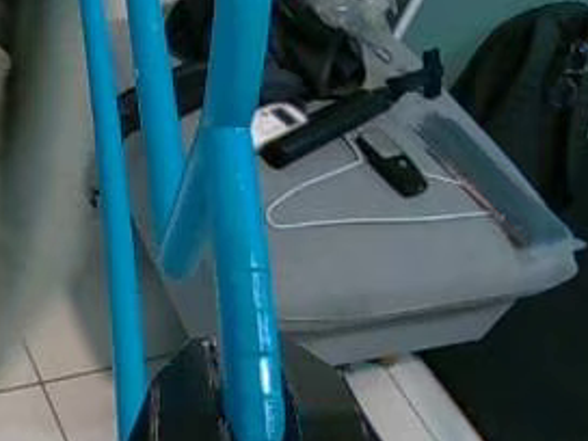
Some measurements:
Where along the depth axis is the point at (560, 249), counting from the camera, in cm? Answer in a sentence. From the viewpoint of this photo, the point at (560, 249) is 111.3 centimetres away.
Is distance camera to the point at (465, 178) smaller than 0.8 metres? No
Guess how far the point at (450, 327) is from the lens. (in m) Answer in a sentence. From where the picture was taken, the point at (450, 327) is about 1.164 metres away.
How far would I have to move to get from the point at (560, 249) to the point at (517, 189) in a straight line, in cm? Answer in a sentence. Measured point to point, the point at (560, 249) and the point at (517, 189) are 9.7 centimetres apart.
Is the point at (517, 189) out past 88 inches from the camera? No
